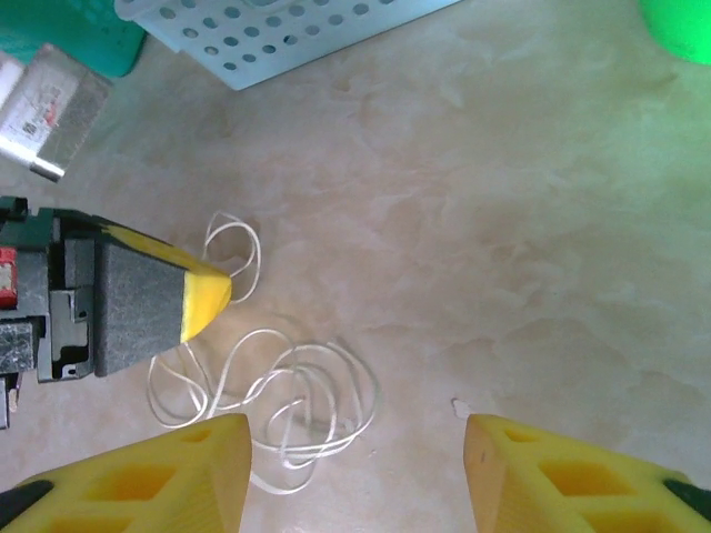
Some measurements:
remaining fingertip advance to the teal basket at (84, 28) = 11.4 in
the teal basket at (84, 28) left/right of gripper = Left
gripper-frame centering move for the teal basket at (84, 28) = Left 7.7 in and up 3.7 in
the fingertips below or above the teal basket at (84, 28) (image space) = Below
